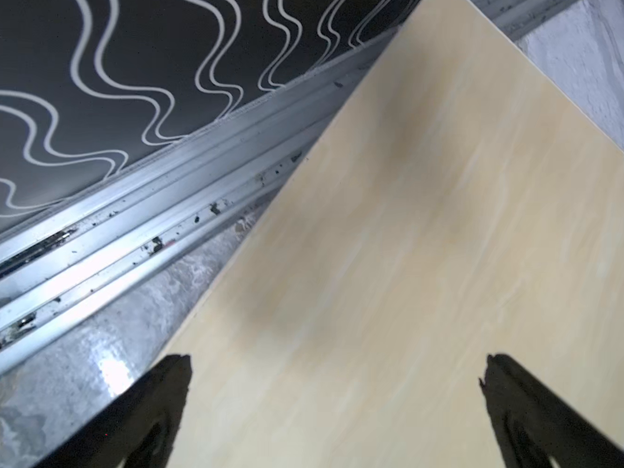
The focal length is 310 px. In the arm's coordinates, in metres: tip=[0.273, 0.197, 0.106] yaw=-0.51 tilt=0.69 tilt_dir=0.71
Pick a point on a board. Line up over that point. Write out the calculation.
Board: pixel (463, 230)
Where the gripper would land: (295, 317)
Error right in the picture ~ 0.119 m
Error up in the picture ~ 0.050 m
Picture right, in the arm's axes = (cos(yaw), sin(yaw)) = (cos(-0.51), sin(-0.51)) = (0.873, -0.488)
Picture up, in the arm's axes = (-sin(yaw), cos(yaw)) = (0.488, 0.873)
Move = error right * picture right + error up * picture up = 0.119 * (0.873, -0.488) + 0.050 * (0.488, 0.873) = (0.128, -0.014) m
New position = tip + move = (0.273, 0.197) + (0.128, -0.014) = (0.401, 0.183) m
Length of the move = sqrt(0.128**2 + (-0.014)**2) = 0.129 m
Lined up before the move (within 0.02 m)? 0.129 >= 0.02, so no
